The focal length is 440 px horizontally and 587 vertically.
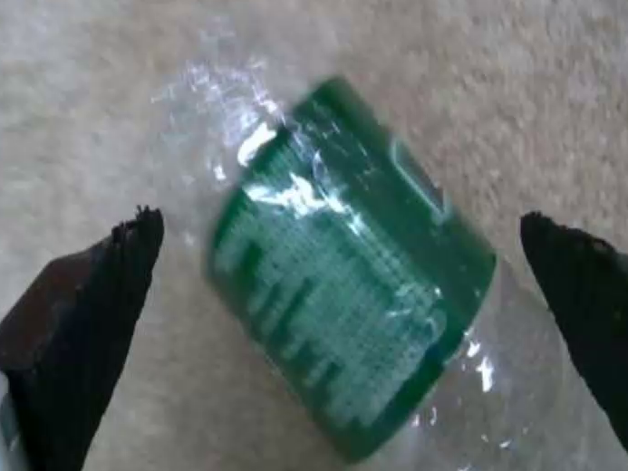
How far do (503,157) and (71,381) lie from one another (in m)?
0.149

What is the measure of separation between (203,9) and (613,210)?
16.6 cm

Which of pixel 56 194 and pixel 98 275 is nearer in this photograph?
pixel 98 275

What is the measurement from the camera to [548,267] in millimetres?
110

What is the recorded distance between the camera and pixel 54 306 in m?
0.077

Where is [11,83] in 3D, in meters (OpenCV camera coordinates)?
(-0.119, -0.045, 0.170)

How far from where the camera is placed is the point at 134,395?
149mm

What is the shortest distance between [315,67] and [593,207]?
10.9 cm

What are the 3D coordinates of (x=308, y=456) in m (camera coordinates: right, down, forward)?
(-0.002, 0.055, 0.145)

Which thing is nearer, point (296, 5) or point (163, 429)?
point (163, 429)

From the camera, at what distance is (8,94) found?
16.9 cm

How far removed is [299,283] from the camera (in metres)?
0.111

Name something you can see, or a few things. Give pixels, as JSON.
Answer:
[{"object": "bottle", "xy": [353, 317]}]

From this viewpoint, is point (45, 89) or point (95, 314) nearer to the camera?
point (95, 314)

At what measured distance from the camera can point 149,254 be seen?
0.368 ft

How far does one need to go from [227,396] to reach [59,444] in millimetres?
79

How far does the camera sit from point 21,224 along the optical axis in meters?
0.160

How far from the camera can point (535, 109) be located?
16.8cm
